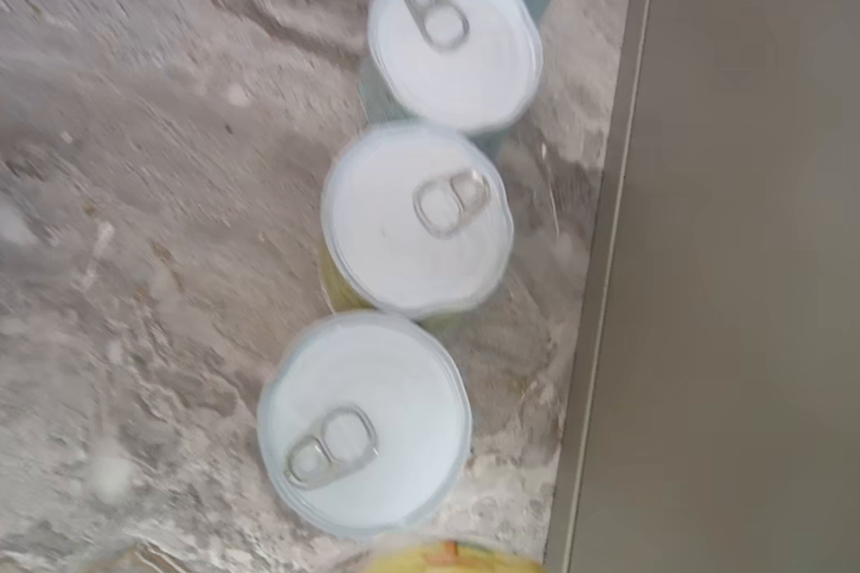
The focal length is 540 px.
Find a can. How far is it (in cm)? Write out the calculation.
Pixel: (453, 62)
Opposite edges: (368, 26), (541, 74)
Apparent size = sqrt((541 - 368)^2 + (74 - 26)^2) = 180 px
True size: about 7.4 cm
Distance = focal length * true size / apparent size = 540 * 7.4 / 180 = 22.2 cm
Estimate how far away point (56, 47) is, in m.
0.245
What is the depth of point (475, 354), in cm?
27.1
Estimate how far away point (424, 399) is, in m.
0.198
